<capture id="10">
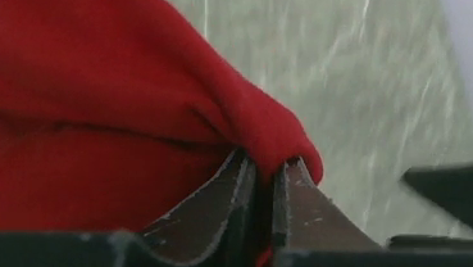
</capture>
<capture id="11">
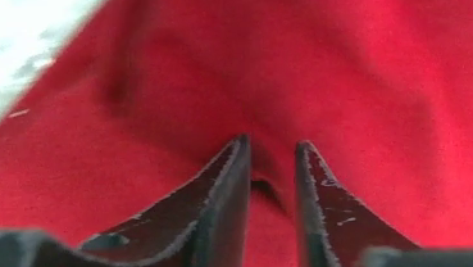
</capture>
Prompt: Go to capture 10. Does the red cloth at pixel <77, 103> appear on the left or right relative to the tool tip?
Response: Left

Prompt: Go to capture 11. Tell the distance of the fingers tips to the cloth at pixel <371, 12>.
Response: 0.052 m

